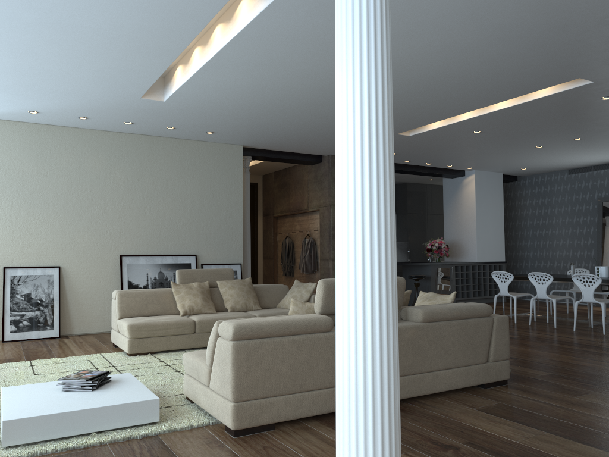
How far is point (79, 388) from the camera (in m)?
3.819
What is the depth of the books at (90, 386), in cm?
382.2
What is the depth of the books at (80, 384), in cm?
382.5
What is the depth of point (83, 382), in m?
3.821
